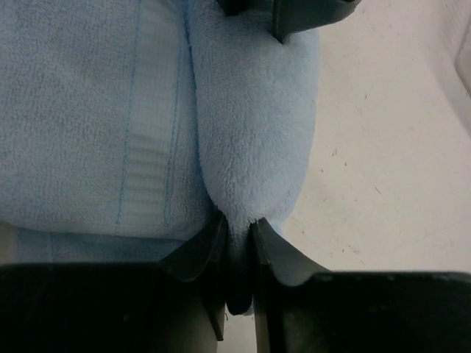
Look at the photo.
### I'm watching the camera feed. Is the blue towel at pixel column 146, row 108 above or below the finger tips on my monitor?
The blue towel at pixel column 146, row 108 appears above the finger tips in the image.

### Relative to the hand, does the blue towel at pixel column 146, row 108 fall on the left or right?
Relative to the gripper, the blue towel at pixel column 146, row 108 is on the left.

